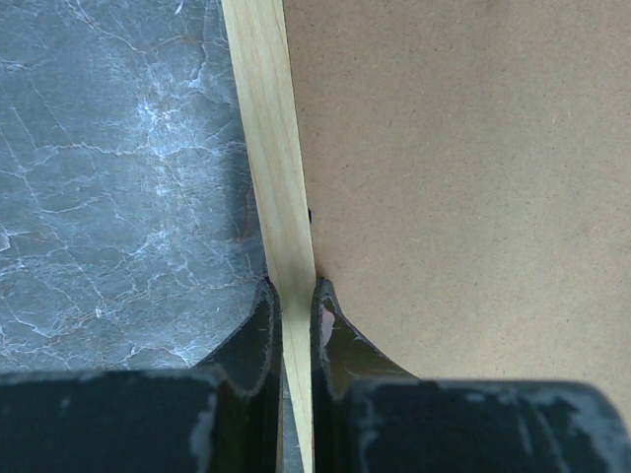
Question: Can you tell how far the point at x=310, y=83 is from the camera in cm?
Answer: 12 cm.

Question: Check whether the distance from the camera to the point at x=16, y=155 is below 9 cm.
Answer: No.

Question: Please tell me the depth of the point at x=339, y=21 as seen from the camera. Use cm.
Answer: 12 cm.

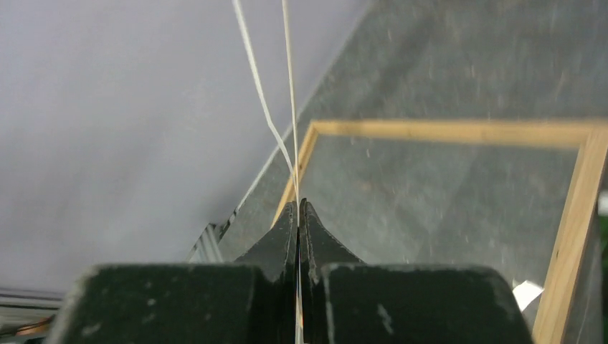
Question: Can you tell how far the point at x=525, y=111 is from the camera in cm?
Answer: 36 cm.

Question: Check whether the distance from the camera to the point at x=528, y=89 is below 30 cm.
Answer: No.

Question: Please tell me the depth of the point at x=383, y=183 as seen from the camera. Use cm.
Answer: 46 cm.

